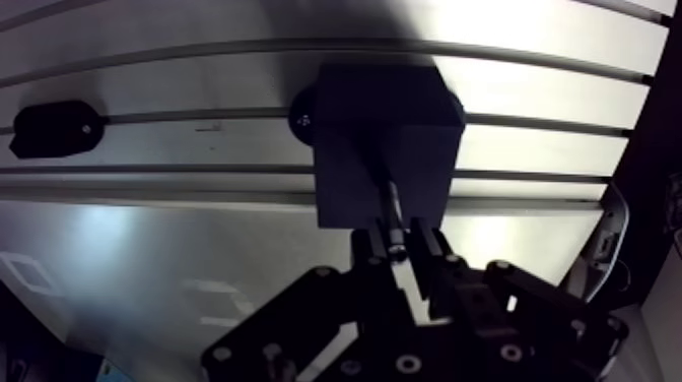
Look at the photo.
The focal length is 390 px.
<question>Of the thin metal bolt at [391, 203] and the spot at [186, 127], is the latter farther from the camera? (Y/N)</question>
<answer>Y</answer>
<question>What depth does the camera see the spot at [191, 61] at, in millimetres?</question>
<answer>~237mm</answer>
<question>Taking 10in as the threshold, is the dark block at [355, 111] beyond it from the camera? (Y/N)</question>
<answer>N</answer>
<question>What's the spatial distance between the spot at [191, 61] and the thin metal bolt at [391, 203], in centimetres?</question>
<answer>~16.0cm</answer>
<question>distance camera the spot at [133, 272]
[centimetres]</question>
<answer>~40.0cm</answer>
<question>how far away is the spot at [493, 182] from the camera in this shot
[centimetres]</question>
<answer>~29.0cm</answer>
